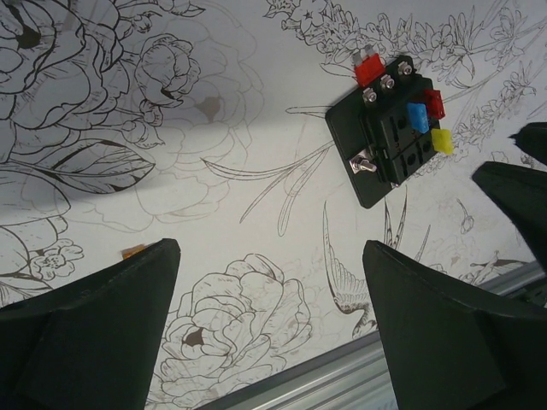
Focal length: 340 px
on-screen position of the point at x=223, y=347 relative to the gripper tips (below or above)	Below.
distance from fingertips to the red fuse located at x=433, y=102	14.5 cm.
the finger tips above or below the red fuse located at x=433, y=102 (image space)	Below.
